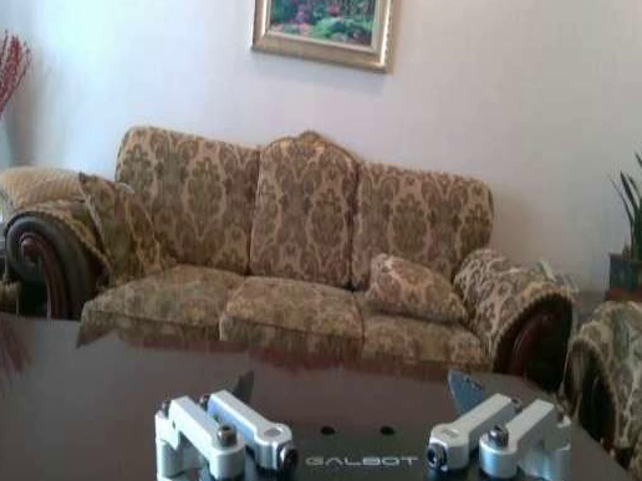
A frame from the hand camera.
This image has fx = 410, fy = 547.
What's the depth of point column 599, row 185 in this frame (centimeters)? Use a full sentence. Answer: Measured from the camera, point column 599, row 185 is 243.9 centimeters away.
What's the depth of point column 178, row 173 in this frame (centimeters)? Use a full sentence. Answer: Measured from the camera, point column 178, row 173 is 212.2 centimeters away.
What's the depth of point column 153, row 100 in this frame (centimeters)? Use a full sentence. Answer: Measured from the camera, point column 153, row 100 is 238.3 centimeters away.
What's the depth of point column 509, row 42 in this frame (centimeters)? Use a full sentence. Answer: Measured from the camera, point column 509, row 42 is 236.2 centimeters away.
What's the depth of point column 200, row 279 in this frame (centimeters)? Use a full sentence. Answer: Measured from the camera, point column 200, row 279 is 187.9 centimeters away.
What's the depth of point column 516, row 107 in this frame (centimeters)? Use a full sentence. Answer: Measured from the camera, point column 516, row 107 is 239.6 centimeters away.
